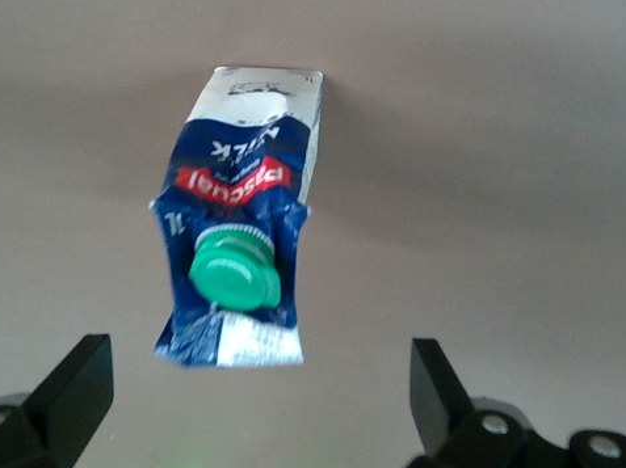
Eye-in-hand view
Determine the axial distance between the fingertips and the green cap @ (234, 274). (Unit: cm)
The green cap @ (234, 274): 2.9 cm.

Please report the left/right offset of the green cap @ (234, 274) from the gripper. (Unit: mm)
14 mm left or so.

